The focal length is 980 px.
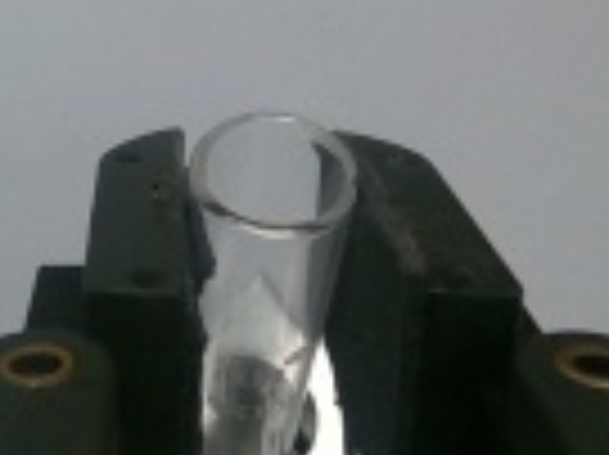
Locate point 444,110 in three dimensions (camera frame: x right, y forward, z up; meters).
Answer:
(0.036, 0.265, 0.031)

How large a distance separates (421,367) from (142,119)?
17.3 cm

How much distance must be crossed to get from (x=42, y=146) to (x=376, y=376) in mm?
162

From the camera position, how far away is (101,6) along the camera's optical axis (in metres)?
0.266

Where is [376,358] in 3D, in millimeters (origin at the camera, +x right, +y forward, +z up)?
(6, 90, -12)

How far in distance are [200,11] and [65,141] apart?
0.202ft

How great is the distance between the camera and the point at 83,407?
6.7 cm

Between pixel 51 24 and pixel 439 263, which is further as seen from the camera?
pixel 51 24

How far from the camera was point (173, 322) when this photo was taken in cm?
7.7

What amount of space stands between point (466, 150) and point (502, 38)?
4.8cm

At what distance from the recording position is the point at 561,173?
258 mm

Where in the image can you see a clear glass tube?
(268,254)

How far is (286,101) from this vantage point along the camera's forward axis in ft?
0.841

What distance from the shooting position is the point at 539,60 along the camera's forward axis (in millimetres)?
283

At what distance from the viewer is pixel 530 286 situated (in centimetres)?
23.4

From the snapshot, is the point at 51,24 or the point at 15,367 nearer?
the point at 15,367

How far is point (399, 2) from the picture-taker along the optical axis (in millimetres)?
288

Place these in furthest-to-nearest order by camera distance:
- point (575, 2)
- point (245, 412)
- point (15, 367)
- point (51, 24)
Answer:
1. point (575, 2)
2. point (51, 24)
3. point (245, 412)
4. point (15, 367)
